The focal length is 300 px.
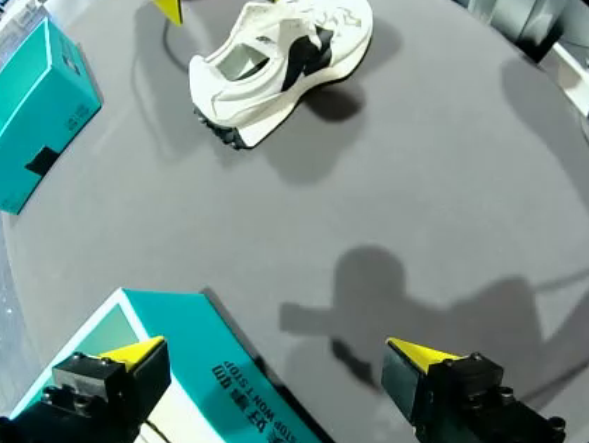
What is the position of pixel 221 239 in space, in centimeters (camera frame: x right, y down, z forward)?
(-8.3, 2.0, 32.9)

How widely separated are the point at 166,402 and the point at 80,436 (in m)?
0.317

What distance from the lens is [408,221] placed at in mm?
303

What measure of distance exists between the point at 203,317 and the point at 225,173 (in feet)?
0.558

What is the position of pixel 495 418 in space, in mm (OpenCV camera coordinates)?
(47, 45, 46)

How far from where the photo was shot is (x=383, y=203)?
31.1cm

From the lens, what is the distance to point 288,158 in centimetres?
34.1

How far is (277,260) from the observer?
0.314 m

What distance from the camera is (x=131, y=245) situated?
13.68 inches

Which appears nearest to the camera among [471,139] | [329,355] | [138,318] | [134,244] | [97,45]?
[138,318]

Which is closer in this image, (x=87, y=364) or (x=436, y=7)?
(x=87, y=364)

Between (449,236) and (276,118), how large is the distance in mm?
242

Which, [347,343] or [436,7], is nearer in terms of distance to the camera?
[347,343]

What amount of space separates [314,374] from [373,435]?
0.100 meters

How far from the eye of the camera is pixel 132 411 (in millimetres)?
64

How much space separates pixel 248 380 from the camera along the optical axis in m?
0.245

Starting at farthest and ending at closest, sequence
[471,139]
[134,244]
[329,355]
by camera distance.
[134,244] → [471,139] → [329,355]

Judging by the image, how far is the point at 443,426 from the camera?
0.201ft

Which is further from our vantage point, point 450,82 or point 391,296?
point 450,82

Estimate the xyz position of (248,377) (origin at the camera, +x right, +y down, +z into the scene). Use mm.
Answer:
(-43, 146, 249)

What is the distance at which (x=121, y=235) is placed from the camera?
0.354 meters

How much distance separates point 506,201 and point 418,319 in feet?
0.582

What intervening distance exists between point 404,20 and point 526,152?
0.274 metres
